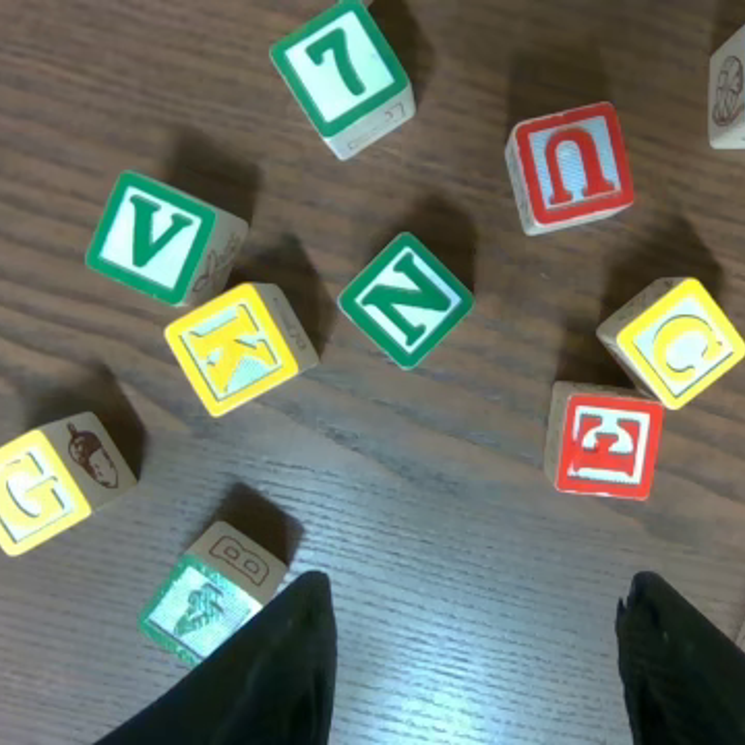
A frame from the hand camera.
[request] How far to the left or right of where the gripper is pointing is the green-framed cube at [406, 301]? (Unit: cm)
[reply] Left 1.8 centimetres.
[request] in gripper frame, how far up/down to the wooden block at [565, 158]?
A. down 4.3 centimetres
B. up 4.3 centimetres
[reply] B. up 4.3 centimetres
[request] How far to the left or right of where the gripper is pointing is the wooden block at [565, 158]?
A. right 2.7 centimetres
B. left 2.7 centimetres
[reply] A. right 2.7 centimetres
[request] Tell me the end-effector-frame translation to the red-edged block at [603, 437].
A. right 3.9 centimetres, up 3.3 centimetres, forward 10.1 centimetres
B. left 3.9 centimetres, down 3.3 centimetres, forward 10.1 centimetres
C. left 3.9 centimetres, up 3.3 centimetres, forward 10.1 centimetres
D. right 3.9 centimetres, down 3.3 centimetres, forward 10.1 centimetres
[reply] D. right 3.9 centimetres, down 3.3 centimetres, forward 10.1 centimetres
